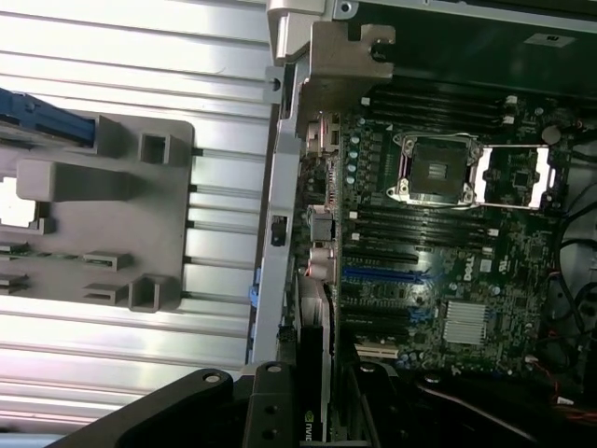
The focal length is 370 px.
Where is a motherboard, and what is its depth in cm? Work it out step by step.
Position in the image: (446, 184)
Endpoints: (416, 368), (448, 93)
Size in the image = √((448 − 416)² + (368 − 93)²) = 277 px
Real size ≈ 29.6 cm
Depth = focal length × real size / size in the image = 370 × 29.6 / 277 = 39.5 cm
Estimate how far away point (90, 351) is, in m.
0.41
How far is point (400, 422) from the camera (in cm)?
7.8
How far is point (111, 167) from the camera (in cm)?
39.1
